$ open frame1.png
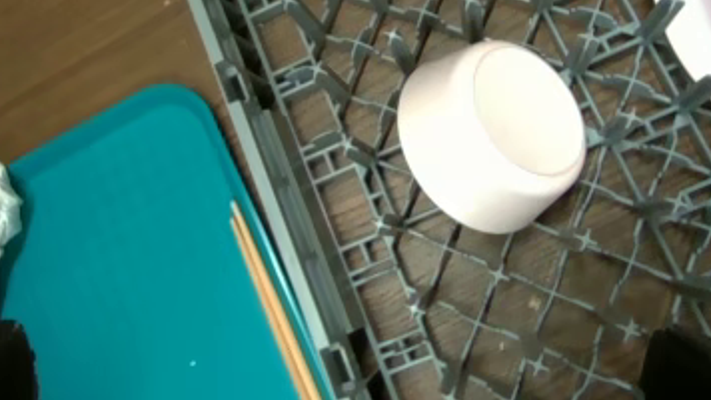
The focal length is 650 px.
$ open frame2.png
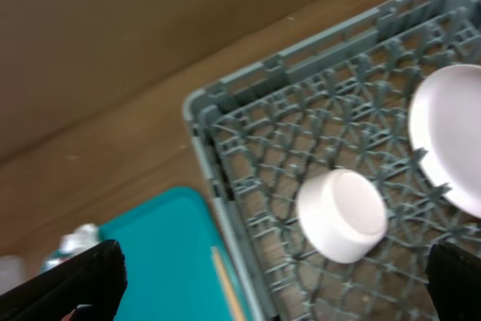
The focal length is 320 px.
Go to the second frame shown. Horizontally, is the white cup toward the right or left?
right
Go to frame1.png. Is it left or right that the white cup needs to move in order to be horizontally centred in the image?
left
